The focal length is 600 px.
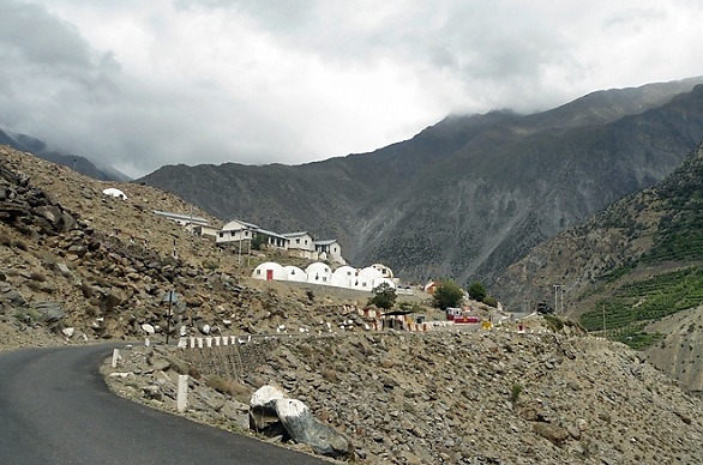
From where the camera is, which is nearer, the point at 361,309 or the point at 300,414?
the point at 300,414

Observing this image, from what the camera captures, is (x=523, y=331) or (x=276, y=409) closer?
(x=276, y=409)

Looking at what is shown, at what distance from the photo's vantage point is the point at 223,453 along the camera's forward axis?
8860mm

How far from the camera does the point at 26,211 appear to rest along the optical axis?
32794 mm

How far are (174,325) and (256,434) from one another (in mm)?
22702

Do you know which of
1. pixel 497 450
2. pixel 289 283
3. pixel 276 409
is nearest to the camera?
pixel 276 409

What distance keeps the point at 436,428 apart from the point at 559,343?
74.4ft

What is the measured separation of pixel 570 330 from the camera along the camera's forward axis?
55.7m

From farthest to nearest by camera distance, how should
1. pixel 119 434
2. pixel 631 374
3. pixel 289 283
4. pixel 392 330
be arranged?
1. pixel 289 283
2. pixel 631 374
3. pixel 392 330
4. pixel 119 434

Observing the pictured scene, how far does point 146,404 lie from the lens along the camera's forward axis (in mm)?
12467

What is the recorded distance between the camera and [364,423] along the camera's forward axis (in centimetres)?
2148

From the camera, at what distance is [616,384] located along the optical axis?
4174 cm

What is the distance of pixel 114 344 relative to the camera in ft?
85.4

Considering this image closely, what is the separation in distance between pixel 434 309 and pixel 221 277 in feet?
103

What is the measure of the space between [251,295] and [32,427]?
98.8 ft

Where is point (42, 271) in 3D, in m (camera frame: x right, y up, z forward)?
(-15.02, -1.90, 29.47)

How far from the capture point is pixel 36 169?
2219 inches

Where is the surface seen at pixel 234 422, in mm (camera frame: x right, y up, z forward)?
(-2413, -3937, 12514)

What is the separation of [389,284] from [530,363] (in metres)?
37.1

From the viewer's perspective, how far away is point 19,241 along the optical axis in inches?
1214

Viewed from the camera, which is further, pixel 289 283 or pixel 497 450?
pixel 289 283

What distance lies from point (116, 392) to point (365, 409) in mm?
11514

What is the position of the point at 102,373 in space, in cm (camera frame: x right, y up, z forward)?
(-653, -370, 1593)
